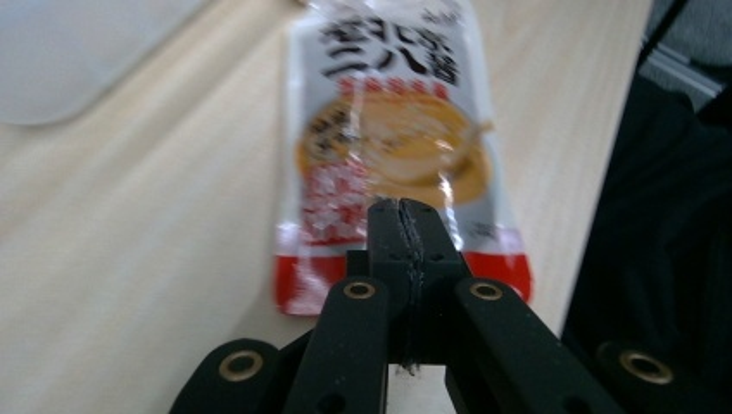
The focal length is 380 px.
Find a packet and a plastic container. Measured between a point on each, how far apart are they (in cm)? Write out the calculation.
Packet: pixel (389, 135), depth ≈ 14.2 cm
Plastic container: pixel (75, 42), depth ≈ 13.2 cm
Gap across the image ≈ 11.7 cm
Depth gap = 14.2 - 13.2 = 1.0 cm
Distance = √(gap across the image² + depth gap²) = √(11.7² + 1.0²) = 11.7 cm
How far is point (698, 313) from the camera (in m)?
0.203
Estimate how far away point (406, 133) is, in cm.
14.4
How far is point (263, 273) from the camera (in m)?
0.136
